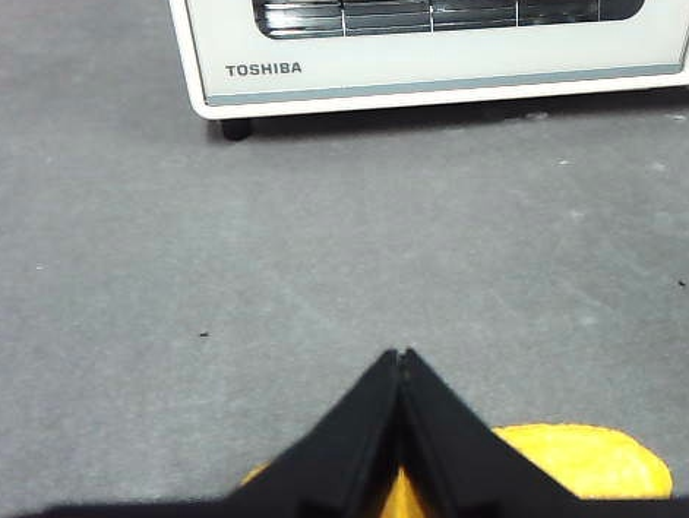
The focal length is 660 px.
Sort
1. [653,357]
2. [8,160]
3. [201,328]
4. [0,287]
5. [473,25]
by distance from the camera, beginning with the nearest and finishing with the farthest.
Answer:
[653,357] < [201,328] < [0,287] < [473,25] < [8,160]

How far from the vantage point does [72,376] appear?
28.1 centimetres

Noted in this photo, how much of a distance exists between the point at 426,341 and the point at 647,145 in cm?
21.8

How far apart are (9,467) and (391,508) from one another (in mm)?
188

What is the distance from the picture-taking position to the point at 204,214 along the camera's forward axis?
364mm

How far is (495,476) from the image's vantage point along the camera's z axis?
3.24 inches

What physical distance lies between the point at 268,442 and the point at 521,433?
105mm

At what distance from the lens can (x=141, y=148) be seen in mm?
421

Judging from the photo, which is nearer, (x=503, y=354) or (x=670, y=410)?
(x=670, y=410)

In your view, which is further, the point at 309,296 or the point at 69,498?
the point at 309,296

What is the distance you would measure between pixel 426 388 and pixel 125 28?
0.557 meters

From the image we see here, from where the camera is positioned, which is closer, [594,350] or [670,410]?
[670,410]

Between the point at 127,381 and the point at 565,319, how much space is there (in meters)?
0.186

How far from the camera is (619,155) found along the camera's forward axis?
0.391 metres

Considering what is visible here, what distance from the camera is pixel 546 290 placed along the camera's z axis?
30.4 centimetres

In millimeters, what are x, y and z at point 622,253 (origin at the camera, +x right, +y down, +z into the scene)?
(138, -2, 321)

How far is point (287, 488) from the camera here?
0.083m

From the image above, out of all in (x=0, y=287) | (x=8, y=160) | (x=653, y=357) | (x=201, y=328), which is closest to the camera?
(x=653, y=357)

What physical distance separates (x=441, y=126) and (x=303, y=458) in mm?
363

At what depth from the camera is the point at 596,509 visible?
2.16 inches

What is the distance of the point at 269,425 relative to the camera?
0.256 metres

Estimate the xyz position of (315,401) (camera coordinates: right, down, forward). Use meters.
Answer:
(-0.011, 0.056, 0.263)

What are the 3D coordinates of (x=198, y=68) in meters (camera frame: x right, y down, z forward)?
(-0.080, -0.105, 0.371)
